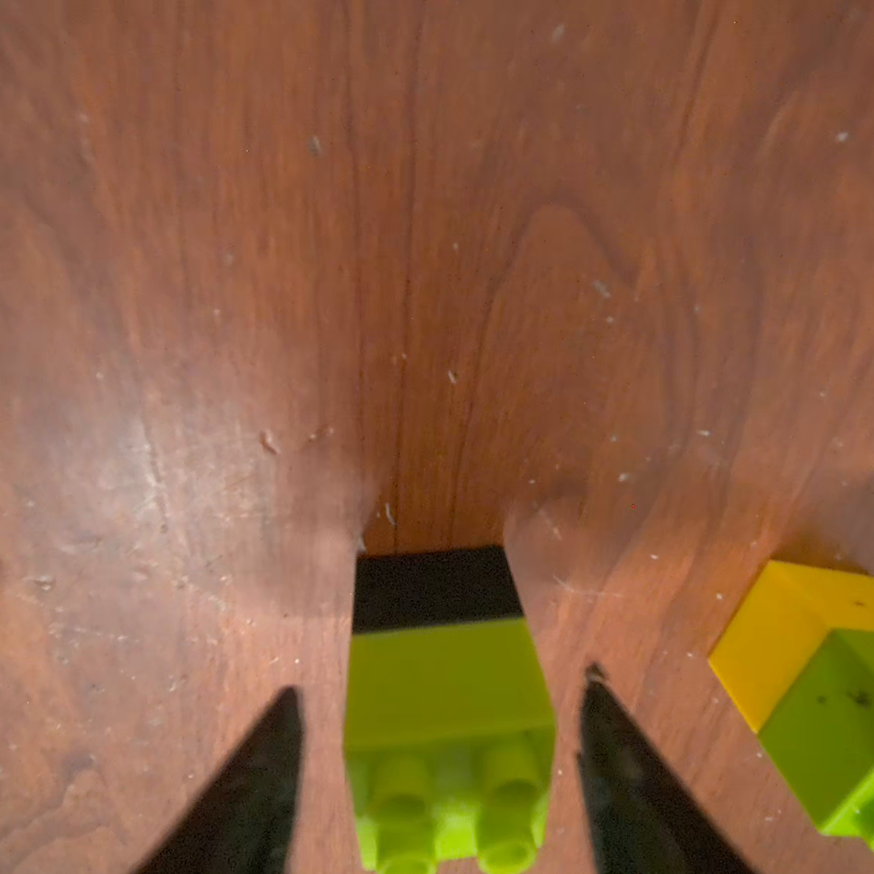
If this shot were printed on clear film and looked at from the back, would the yellow brick near (802, 602) appear on the left or right of the lime-green brick near (448, 725)?
Left
If the wrist camera rolled 180 degrees about its lens axis, on which side of the yellow brick near (802, 602) would the lime-green brick near (448, 725) appear, left or right?
Right
